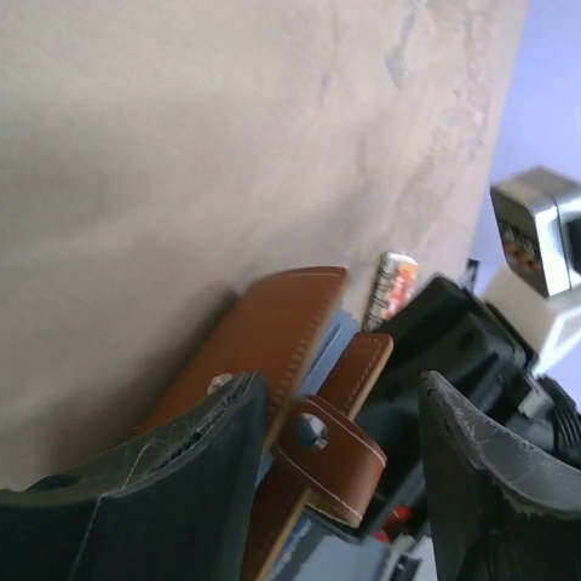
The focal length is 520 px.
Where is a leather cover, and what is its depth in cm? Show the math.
Pixel: (328, 478)
Endpoints: (278, 441), (375, 483)
Size in pixels = √((375 − 278)² + (483 − 441)²) = 106 px
True size ≈ 3.0 cm
Depth = focal length × true size ÷ size in pixels = 520 × 3.0 ÷ 106 = 14.7 cm
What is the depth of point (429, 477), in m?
0.120
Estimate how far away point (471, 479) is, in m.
0.076
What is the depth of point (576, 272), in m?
0.191
